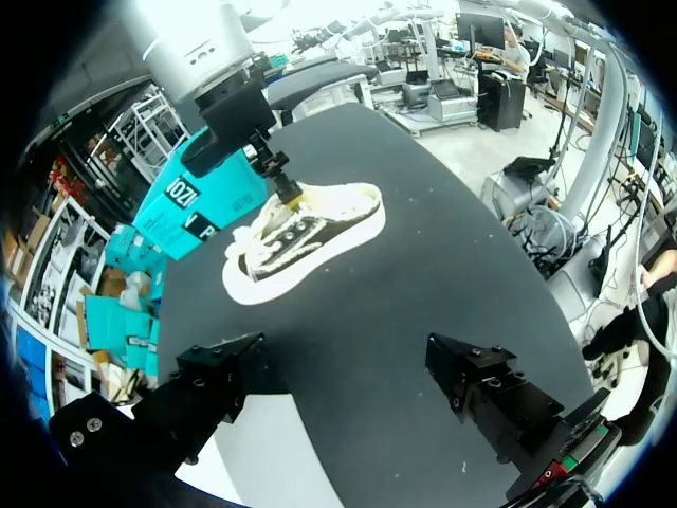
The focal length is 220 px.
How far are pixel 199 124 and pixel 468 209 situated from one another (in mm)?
1929

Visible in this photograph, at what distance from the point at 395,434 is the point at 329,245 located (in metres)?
0.24

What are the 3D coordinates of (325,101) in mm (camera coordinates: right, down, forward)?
(-311, -2378, 2701)

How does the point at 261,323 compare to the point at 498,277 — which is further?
the point at 261,323

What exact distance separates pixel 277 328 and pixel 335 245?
139 millimetres

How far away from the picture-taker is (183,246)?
0.41 metres

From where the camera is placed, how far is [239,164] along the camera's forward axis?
0.35m

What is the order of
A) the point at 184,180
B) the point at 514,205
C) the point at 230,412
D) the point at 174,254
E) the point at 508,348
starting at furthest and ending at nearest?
the point at 514,205 > the point at 174,254 > the point at 184,180 > the point at 508,348 > the point at 230,412

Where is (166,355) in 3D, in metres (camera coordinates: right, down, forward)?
(-0.357, 0.187, 0.307)

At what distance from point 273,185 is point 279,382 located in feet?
1.30

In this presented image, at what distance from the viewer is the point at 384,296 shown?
0.27 meters

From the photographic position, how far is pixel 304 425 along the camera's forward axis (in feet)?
0.68

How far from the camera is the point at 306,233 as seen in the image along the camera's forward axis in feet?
0.83

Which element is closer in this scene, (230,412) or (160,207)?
(230,412)

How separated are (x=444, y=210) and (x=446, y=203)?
0.050ft

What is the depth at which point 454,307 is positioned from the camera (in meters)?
0.24

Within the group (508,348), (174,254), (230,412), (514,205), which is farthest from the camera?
(514,205)

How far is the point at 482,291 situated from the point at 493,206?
3.044 ft

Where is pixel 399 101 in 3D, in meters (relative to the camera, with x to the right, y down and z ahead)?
(0.592, -1.778, 1.974)

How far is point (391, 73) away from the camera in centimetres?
221.0

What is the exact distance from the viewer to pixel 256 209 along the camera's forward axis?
43.2cm

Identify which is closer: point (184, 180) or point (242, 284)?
point (242, 284)

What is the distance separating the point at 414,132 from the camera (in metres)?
1.63
